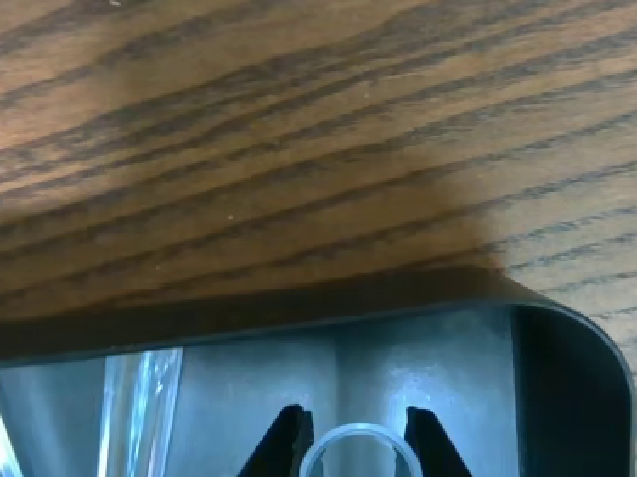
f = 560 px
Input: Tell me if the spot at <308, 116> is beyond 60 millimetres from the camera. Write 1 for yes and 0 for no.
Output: 1
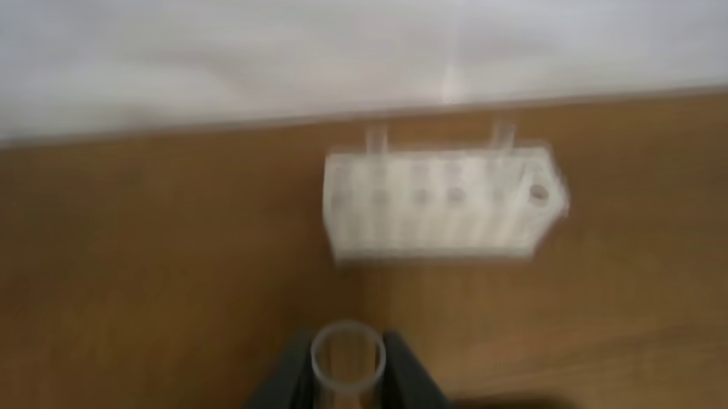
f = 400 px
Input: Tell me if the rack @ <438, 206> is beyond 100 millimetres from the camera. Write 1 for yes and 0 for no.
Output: 1
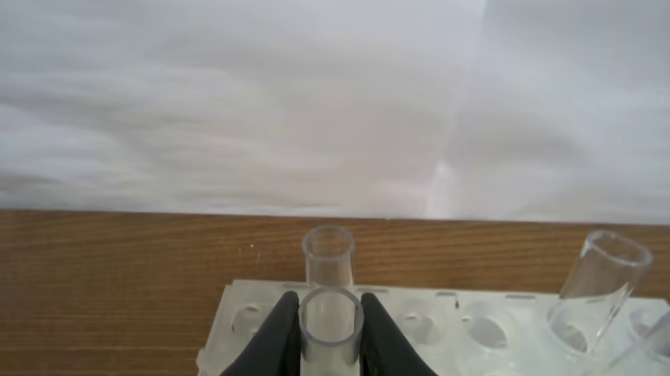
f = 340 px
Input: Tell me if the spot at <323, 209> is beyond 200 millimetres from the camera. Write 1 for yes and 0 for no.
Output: 1
